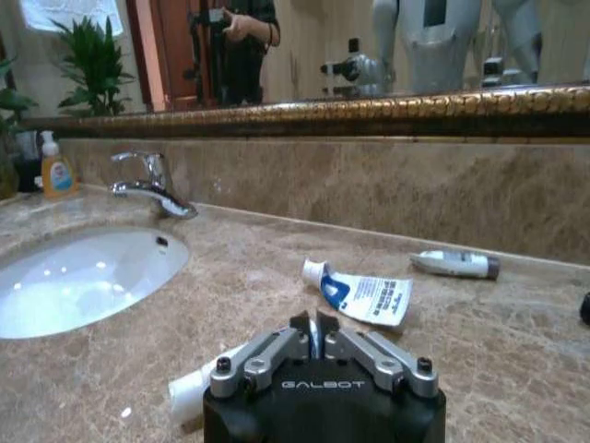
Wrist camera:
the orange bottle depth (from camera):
100 centimetres
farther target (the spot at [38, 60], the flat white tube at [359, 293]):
the spot at [38, 60]
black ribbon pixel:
not visible
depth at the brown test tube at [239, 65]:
no brown test tube in this image
